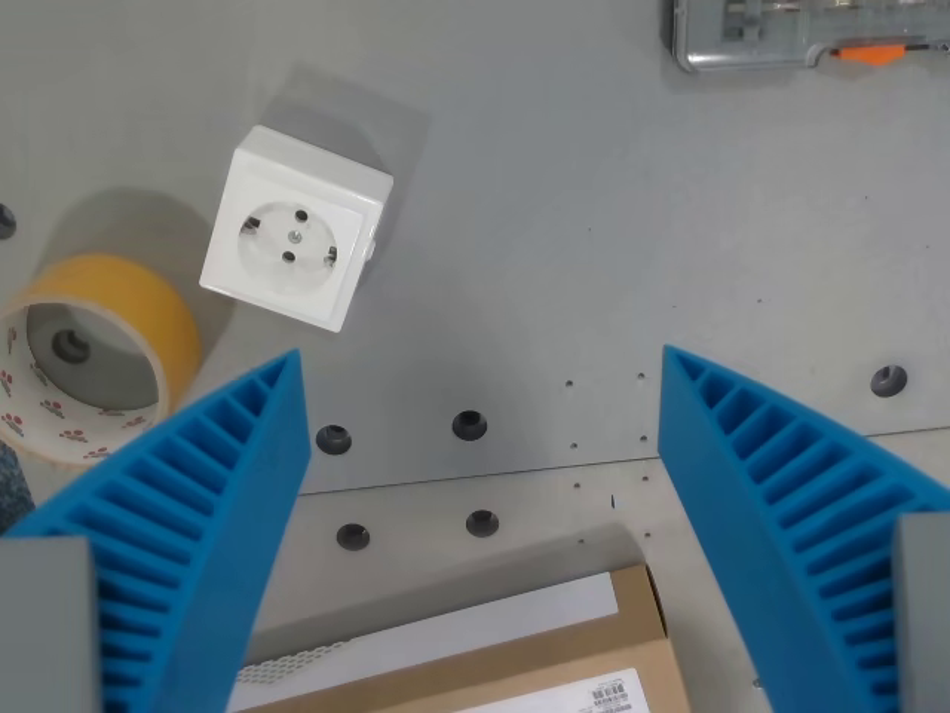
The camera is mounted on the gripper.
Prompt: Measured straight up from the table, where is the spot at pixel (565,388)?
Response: 0 millimetres.

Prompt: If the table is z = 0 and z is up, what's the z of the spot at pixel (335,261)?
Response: 45 millimetres.

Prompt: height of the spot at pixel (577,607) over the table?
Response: 26 millimetres.

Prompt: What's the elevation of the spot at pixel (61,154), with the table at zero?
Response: 0 millimetres.

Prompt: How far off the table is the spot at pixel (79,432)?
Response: 27 millimetres.

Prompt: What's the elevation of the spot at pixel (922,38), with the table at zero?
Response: 19 millimetres.

